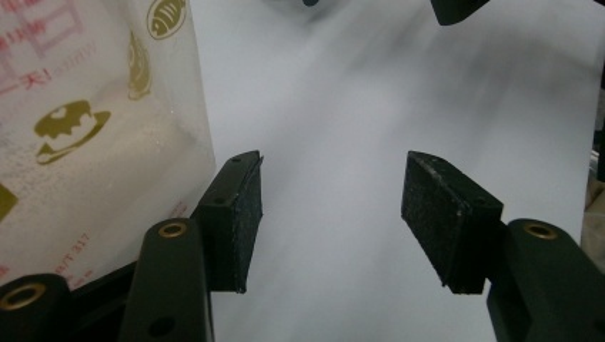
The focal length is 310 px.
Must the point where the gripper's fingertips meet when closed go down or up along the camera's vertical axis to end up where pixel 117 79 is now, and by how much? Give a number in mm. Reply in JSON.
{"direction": "up", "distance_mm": 23}

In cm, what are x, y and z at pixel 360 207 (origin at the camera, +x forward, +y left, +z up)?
(20.1, -3.7, -2.3)

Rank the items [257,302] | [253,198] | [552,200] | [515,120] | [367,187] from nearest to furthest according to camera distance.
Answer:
[253,198]
[257,302]
[367,187]
[552,200]
[515,120]

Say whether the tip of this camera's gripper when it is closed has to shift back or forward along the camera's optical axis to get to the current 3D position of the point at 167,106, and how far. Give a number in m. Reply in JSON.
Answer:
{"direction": "back", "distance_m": 0.019}

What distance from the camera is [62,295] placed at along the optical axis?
0.05 metres

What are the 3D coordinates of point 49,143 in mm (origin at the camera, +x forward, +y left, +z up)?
(62, 51, 6)

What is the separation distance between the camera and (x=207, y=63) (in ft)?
0.74

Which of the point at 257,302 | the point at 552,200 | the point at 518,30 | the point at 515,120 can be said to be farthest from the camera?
the point at 518,30

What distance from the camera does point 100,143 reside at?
0.07 meters

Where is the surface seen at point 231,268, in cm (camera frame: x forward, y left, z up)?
(7.7, 1.8, -2.4)

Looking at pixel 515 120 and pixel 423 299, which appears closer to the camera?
pixel 423 299

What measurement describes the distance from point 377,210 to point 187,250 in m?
0.16

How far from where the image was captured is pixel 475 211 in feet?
0.24

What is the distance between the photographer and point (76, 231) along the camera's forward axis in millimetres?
74

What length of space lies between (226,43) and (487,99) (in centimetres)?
22.0

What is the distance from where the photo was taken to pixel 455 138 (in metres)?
0.24

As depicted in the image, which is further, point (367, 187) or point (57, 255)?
point (367, 187)

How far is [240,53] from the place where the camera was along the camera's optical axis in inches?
9.30

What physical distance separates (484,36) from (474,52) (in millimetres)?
27

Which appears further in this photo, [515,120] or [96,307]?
[515,120]

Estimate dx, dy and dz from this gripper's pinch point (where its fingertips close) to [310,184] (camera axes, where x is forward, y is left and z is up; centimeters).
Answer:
(9.0, 0.5, -0.7)

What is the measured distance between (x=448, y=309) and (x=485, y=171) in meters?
0.11

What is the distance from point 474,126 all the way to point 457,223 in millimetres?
204

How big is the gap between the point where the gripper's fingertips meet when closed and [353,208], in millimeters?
94

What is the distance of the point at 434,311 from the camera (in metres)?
0.18

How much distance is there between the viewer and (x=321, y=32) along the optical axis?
261mm

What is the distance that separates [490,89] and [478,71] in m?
0.02
